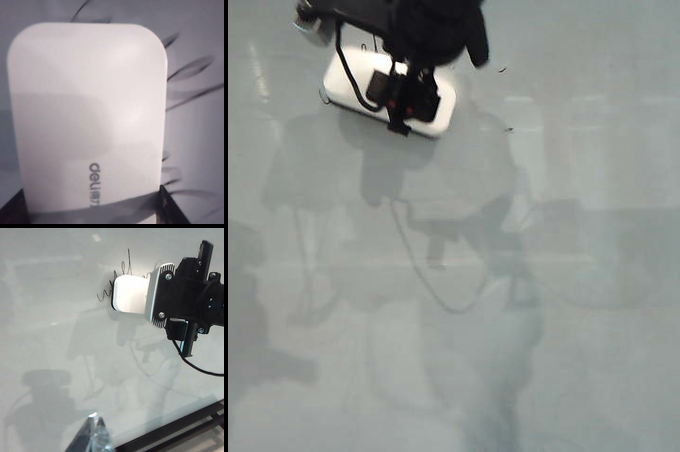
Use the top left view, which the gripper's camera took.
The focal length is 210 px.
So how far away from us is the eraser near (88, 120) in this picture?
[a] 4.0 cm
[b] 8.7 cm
[b] 8.7 cm
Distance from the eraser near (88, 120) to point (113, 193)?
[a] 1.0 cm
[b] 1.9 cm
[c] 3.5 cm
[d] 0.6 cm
[c] 3.5 cm
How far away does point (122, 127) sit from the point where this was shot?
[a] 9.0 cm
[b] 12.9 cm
[a] 9.0 cm
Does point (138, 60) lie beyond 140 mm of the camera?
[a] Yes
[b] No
[b] No
